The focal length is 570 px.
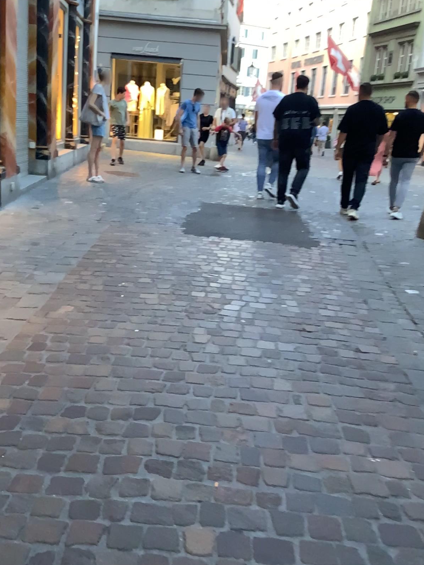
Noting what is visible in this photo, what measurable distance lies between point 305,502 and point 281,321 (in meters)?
1.65

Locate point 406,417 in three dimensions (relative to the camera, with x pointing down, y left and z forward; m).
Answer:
(0.58, -0.83, 2.48)

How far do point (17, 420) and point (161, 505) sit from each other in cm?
74

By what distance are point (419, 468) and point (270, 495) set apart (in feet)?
2.02

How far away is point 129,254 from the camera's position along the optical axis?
4.64 m

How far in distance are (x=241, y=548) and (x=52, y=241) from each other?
12.3 feet

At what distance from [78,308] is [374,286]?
227cm

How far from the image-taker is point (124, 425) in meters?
2.22

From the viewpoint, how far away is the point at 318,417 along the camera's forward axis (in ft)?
7.86

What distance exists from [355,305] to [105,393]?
2.06 meters

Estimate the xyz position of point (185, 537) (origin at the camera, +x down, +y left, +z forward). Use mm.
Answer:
(735, 77, 1672)

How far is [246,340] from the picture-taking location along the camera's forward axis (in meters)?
3.12

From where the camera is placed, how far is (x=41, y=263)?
428 centimetres

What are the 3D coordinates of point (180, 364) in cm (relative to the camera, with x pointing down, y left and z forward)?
(40, 15, 278)

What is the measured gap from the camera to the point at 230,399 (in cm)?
248

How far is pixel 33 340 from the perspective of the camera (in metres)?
2.94

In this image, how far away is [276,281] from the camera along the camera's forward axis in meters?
4.23

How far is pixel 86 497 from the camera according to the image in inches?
71.1
